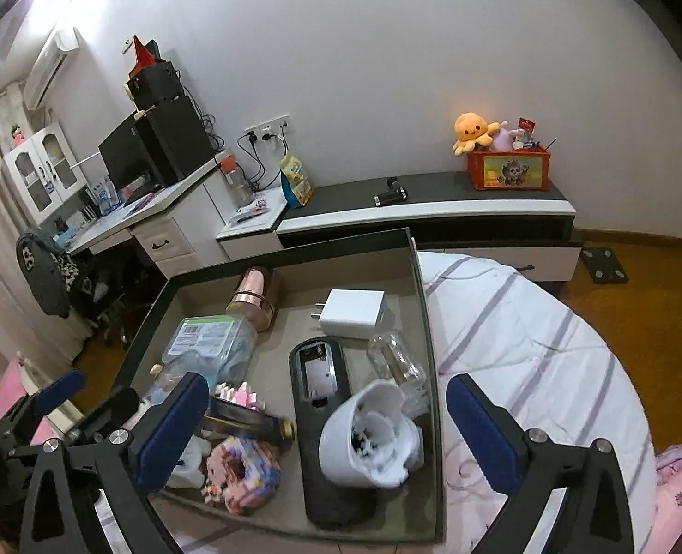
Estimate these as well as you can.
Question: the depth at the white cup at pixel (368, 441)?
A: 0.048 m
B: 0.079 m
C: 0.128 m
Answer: C

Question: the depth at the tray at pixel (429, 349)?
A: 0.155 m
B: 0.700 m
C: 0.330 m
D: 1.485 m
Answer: A

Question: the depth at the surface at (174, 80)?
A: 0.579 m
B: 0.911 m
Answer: B

